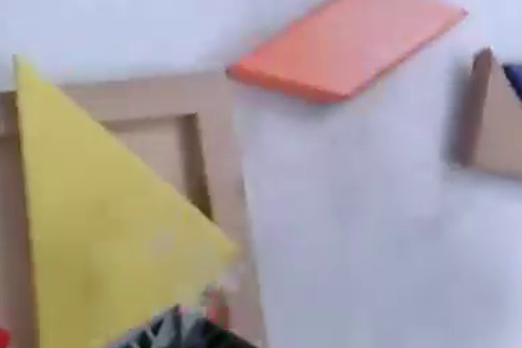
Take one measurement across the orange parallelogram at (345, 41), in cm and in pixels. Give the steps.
Real size ~ 2.5 cm
Opposite edges: (321, 5), (373, 82)
Size in the image = sqrt((373 - 321)**2 + (82 - 5)**2) = 93 px
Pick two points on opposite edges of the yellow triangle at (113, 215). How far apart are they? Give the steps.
Real size ~ 4.1 cm
Opposite edges: (28, 223), (197, 208)
Size in the image = sqrt((197 - 28)**2 + (223 - 208)**2) = 170 px
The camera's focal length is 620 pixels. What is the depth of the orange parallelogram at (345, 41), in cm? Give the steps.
Depth = focal length * real size / size in the image = 620 * 2.5 / 93 = 16.7 cm
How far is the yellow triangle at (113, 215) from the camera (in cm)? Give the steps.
Depth = focal length * real size / size in the image = 620 * 4.1 / 170 = 15.0 cm
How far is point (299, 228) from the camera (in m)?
0.17
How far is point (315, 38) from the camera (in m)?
0.17
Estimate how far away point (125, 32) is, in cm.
16.5
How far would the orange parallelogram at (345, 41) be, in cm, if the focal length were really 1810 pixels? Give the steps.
Depth = focal length * real size / size in the image = 1810 * 2.5 / 93 = 48.7 cm
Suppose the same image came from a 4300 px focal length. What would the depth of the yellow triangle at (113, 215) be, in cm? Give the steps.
Depth = focal length * real size / size in the image = 4300 * 4.1 / 170 = 103.7 cm
